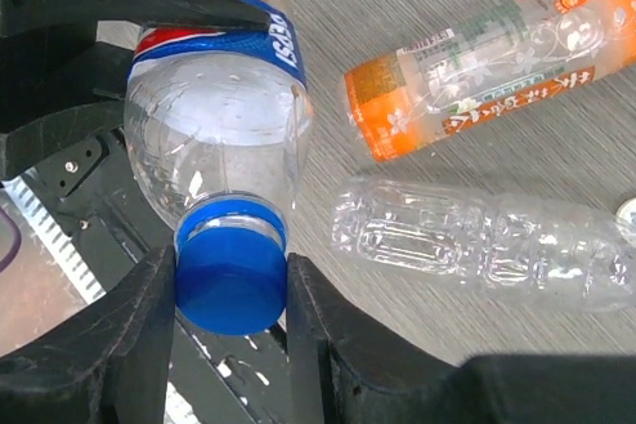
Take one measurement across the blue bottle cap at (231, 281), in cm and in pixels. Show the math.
Real span ≈ 2.8 cm
Edges: (231, 228), (231, 334)
Span in pixels = 334 − 228 = 106 px
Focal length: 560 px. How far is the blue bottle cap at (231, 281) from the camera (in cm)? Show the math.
Distance = focal length × real span / span in pixels = 560 × 2.8 / 106 = 14.8 cm
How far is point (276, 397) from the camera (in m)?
0.448
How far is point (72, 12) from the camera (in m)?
0.188
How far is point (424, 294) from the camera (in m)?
0.395
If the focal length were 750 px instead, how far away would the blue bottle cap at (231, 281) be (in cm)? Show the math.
Distance = focal length × real span / span in pixels = 750 × 2.8 / 106 = 19.8 cm
